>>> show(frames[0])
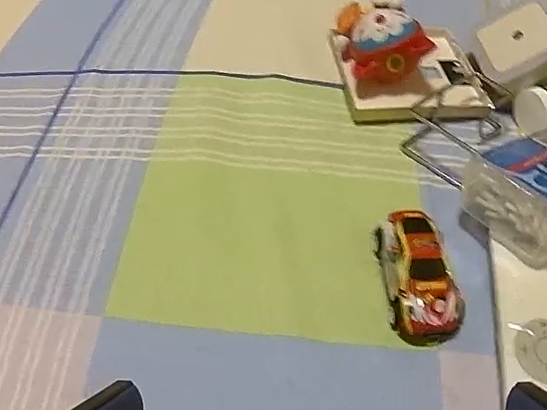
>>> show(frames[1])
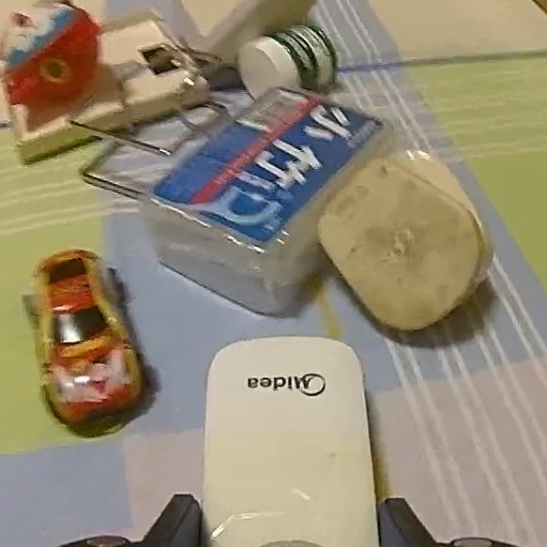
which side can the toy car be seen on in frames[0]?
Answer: right
